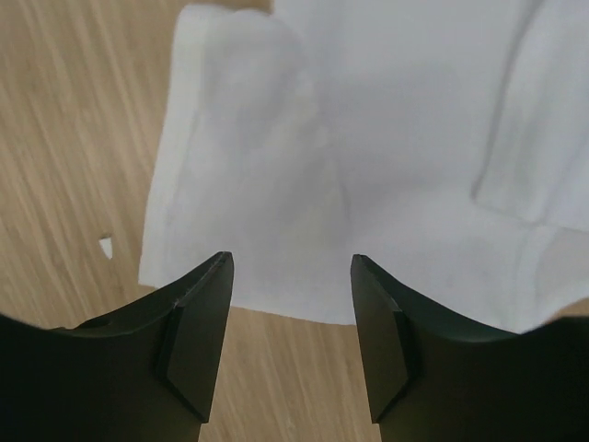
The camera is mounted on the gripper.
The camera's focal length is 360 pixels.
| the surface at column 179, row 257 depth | 8.6 inches |
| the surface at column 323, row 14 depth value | 7.7 inches |
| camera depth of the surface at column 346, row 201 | 8.7 inches |
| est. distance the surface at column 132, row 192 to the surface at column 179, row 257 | 1.8 inches |
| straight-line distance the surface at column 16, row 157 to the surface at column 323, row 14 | 7.3 inches |
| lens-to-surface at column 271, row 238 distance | 8.8 inches |
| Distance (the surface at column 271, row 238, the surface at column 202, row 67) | 4.1 inches |
